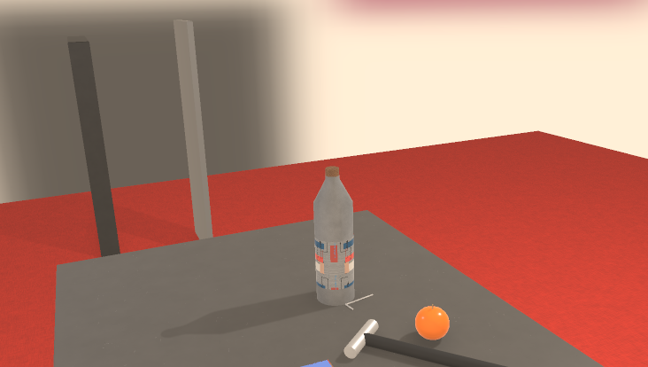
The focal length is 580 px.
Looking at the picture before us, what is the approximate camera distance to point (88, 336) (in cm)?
123.2

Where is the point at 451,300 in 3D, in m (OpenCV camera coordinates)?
(0.290, 0.268, 1.320)

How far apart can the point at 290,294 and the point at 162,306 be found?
294 millimetres

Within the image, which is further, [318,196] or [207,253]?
[207,253]

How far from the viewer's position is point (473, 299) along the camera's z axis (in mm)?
1325

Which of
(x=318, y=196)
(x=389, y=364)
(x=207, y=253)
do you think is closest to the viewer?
(x=389, y=364)

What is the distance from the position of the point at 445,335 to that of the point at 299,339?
0.299 m

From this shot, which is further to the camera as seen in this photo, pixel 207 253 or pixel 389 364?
pixel 207 253

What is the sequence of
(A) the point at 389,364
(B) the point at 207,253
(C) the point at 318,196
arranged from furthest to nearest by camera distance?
(B) the point at 207,253 → (C) the point at 318,196 → (A) the point at 389,364

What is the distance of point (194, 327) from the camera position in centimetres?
125.0

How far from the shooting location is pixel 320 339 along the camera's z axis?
3.891 feet

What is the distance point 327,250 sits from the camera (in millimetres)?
1282

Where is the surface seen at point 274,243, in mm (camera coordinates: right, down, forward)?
(-141, 172, 1678)

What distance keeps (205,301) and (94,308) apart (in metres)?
0.252

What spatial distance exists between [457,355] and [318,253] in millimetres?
383

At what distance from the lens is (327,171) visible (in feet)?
4.131

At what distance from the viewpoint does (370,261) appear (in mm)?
1535

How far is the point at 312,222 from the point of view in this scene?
6.010 ft

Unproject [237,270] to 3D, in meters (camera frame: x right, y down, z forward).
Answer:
(-0.223, 0.225, 1.511)

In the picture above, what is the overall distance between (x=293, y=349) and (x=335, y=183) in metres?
0.355

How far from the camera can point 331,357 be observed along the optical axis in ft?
3.690

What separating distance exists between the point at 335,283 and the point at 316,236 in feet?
0.373

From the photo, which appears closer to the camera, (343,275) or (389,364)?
(389,364)
